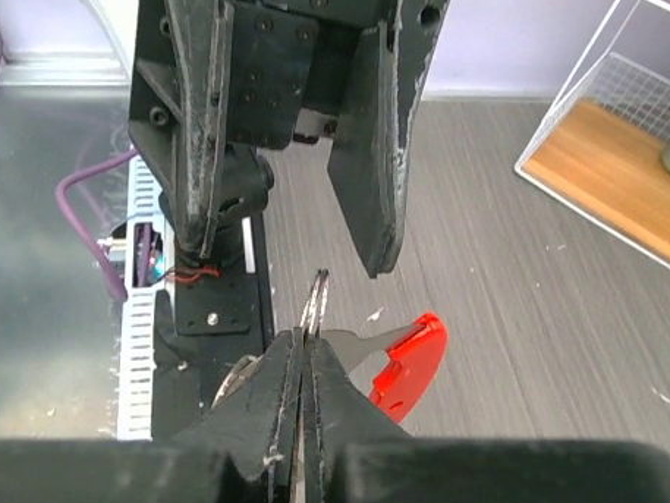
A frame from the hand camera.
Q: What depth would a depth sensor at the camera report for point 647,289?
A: About 63.8 centimeters
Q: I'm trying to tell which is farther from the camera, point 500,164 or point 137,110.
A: Point 500,164
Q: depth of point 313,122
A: About 22.3 centimeters
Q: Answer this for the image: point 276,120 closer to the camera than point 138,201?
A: Yes
